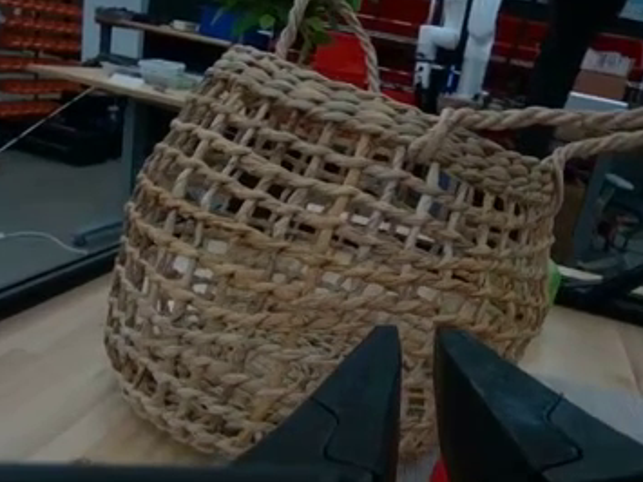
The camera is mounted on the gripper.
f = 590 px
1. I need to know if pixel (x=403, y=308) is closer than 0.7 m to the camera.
yes
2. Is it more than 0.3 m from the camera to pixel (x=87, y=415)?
yes
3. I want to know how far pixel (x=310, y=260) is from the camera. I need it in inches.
It's roughly 10.6 in from the lens.
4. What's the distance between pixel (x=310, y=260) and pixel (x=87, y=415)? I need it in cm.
About 21.2 cm, straight-line.
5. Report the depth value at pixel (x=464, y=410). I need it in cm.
About 8.3 cm.
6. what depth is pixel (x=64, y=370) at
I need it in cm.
43.3 cm or so.
